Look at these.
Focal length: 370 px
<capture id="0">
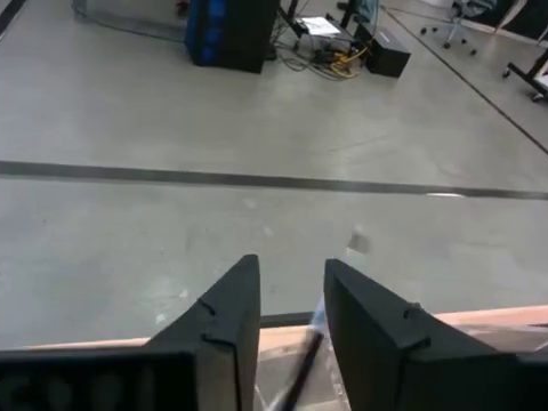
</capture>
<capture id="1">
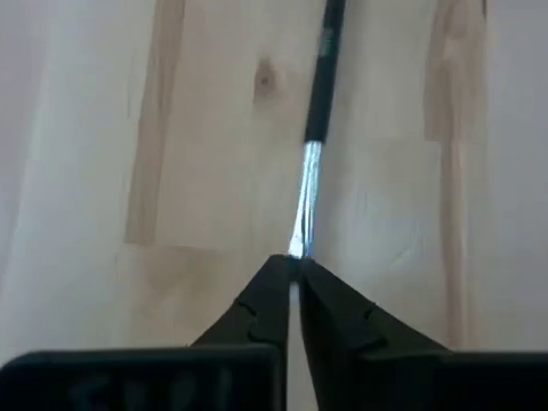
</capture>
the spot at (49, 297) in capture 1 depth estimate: 0.4 ft.
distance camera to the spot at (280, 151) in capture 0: 5.9 ft.
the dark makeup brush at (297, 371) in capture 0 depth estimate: 0.6 ft.
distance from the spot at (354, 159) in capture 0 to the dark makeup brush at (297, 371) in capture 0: 6.0 ft.
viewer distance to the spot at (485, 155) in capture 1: 0.4 ft.
